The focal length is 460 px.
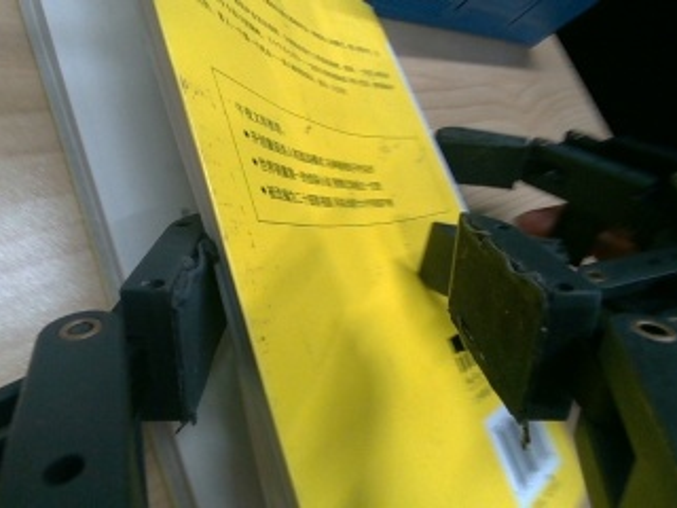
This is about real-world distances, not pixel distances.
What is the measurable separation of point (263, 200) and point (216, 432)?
0.166ft

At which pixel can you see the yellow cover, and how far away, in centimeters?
[328,212], 12.8 centimeters

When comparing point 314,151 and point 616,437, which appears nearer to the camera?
point 616,437

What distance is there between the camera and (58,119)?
0.370ft

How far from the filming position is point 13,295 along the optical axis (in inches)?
3.68

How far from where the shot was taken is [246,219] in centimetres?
9.6

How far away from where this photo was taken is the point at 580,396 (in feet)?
0.256

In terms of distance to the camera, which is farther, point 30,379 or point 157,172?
point 157,172

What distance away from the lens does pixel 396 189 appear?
0.557ft

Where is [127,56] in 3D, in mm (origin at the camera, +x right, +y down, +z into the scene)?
(-61, -58, 129)

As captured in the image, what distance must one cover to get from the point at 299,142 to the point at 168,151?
0.036m

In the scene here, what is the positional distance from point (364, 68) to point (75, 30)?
106 mm

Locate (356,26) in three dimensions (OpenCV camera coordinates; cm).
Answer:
(0.7, -9.7, 19.6)

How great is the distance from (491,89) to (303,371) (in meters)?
0.276

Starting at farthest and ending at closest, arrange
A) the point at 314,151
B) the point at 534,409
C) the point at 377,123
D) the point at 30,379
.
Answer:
1. the point at 377,123
2. the point at 314,151
3. the point at 534,409
4. the point at 30,379

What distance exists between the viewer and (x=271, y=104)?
0.126m

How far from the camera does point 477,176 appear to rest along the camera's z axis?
0.711 feet

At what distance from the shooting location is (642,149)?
204mm
